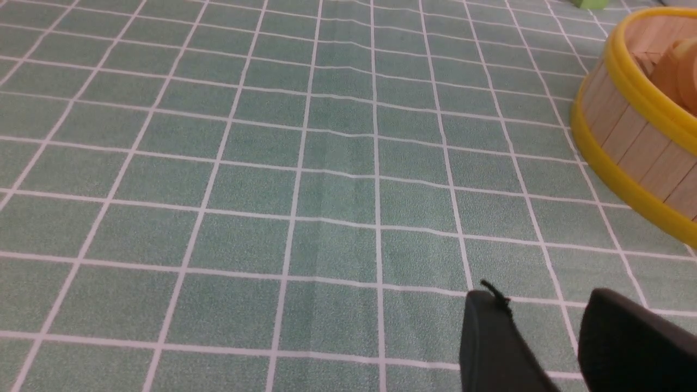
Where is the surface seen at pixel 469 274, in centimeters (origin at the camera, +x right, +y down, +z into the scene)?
(6.5, 4.0, 26.8)

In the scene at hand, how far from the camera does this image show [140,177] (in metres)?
0.268

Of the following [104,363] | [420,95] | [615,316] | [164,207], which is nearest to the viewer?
[615,316]

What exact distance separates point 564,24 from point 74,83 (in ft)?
1.535

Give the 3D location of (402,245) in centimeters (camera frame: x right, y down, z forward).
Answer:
(2.8, 2.4, 27.2)

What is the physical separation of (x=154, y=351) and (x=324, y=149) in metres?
0.158

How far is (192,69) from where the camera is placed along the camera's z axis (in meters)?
0.342

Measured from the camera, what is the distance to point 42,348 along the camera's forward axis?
0.198m

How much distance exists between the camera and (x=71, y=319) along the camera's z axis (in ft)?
0.685

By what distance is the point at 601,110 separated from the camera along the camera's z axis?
0.337 m

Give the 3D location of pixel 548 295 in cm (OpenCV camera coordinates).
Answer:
(10.8, 5.1, 27.0)

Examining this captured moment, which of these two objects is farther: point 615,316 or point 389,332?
point 389,332

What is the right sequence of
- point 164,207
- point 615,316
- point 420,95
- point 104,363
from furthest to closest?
point 420,95 > point 164,207 > point 104,363 > point 615,316

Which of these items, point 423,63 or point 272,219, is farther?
point 423,63

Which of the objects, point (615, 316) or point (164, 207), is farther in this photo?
point (164, 207)

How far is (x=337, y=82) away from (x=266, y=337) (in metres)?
0.211

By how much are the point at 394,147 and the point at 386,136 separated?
0.011 meters

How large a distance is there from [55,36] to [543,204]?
35.0 centimetres

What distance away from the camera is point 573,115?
0.381 meters

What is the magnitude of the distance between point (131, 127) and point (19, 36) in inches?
4.91

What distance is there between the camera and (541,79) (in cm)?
43.2

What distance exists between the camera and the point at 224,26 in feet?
1.266

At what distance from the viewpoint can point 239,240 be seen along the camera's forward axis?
0.252 metres
